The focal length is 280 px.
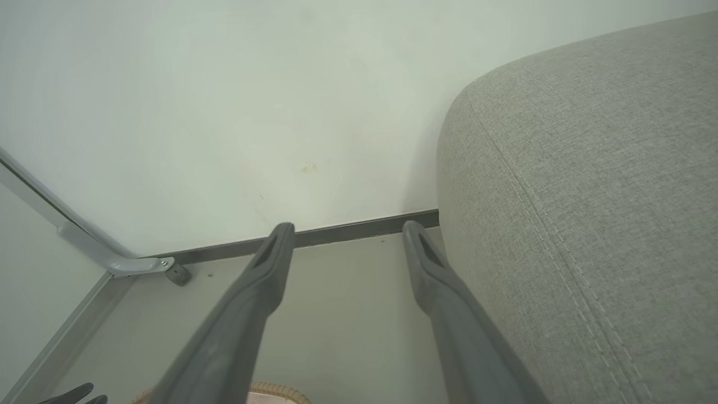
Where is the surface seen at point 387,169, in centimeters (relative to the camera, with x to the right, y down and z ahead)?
(4.9, -9.8, 50.5)

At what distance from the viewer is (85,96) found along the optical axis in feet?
1.453

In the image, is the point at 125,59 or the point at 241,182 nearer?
the point at 125,59

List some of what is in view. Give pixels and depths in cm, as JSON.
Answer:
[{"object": "seat", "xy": [588, 196], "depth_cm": 14.7}, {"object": "grey metal leg", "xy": [111, 261], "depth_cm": 69.4}]

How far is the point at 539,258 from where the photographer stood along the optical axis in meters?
0.152

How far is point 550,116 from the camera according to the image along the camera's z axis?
0.200 m

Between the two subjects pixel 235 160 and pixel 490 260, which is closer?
pixel 490 260

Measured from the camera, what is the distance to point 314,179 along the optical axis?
532 millimetres

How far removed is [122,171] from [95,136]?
3.18 inches

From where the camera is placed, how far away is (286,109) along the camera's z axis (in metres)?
0.438

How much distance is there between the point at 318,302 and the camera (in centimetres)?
55.0

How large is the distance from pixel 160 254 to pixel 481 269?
840mm

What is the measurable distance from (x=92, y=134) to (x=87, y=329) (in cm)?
48.9

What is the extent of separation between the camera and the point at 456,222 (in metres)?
0.275

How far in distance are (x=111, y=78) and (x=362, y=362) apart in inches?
24.13

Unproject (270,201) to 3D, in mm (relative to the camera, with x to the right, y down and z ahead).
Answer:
(-192, -46, 581)

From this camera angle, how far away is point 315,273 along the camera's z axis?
0.607 metres

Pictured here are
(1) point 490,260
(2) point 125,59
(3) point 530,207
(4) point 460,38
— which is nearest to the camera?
(3) point 530,207
